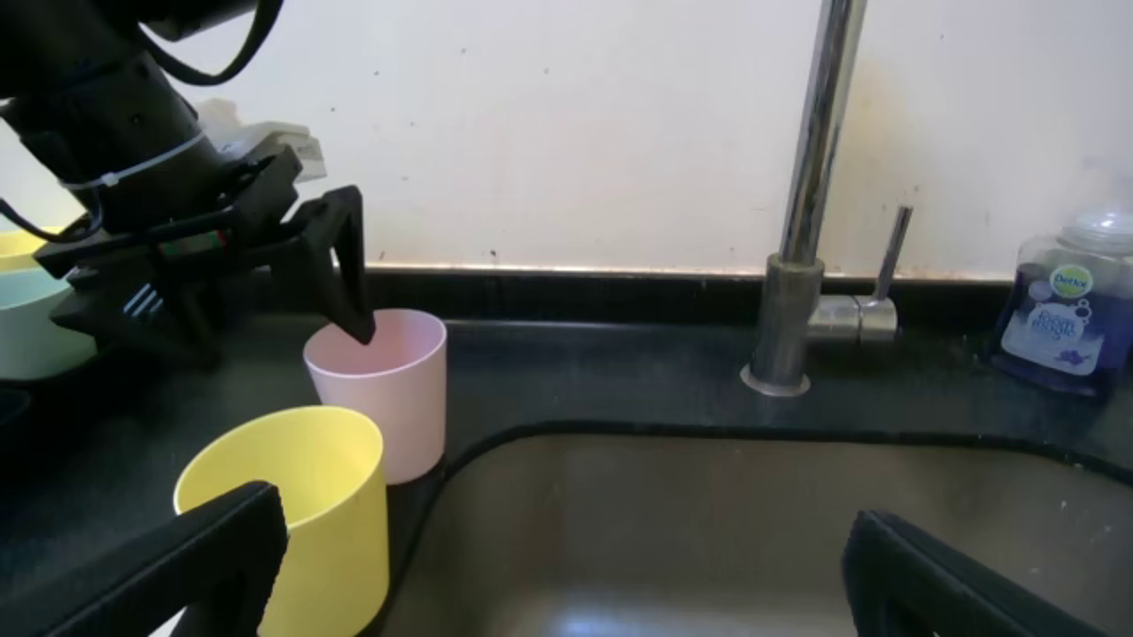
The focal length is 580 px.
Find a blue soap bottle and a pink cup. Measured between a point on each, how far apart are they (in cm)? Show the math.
Blue soap bottle: pixel (1064, 330), depth ≈ 45.0 cm
Pink cup: pixel (379, 379), depth ≈ 30.6 cm
Gap across the image ≈ 49.0 cm
Depth gap = 45.0 − 30.6 = 14.4 cm
Distance = √(gap across the image² + depth gap²) = √(49.0² + 14.4²) = 51.1 cm
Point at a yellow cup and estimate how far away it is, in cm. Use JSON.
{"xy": [308, 448], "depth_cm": 27.8}
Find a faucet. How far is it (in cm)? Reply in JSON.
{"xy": [804, 317], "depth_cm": 42.6}
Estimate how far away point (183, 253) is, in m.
0.241
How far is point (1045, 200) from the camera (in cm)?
49.6
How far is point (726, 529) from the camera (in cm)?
37.4
